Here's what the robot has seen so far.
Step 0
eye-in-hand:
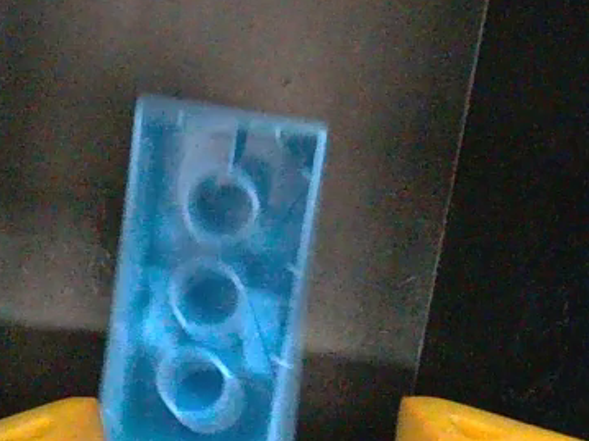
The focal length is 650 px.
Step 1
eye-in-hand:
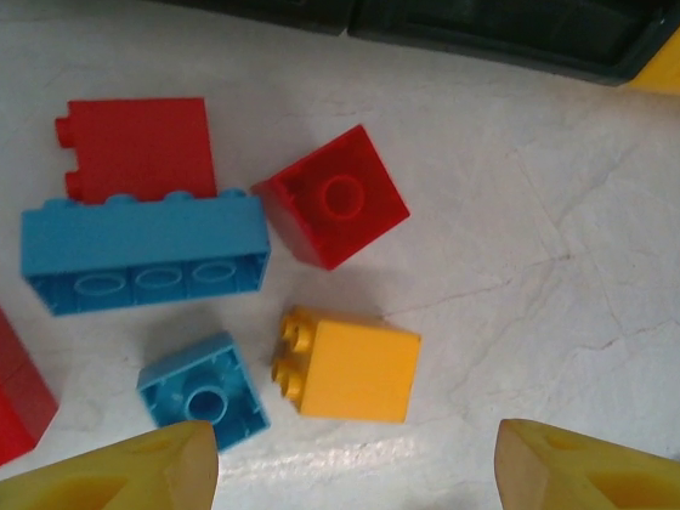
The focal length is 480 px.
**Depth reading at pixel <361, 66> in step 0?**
133 millimetres

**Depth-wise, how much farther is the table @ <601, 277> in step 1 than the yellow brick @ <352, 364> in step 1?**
76 millimetres

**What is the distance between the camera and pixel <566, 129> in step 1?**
218 millimetres

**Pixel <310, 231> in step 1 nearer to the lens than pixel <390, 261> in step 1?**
Yes

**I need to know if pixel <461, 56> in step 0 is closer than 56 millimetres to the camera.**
No

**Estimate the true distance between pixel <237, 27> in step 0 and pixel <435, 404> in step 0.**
80 millimetres

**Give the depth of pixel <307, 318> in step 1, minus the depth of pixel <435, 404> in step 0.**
72 millimetres

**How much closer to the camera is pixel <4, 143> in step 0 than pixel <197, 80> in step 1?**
43 millimetres

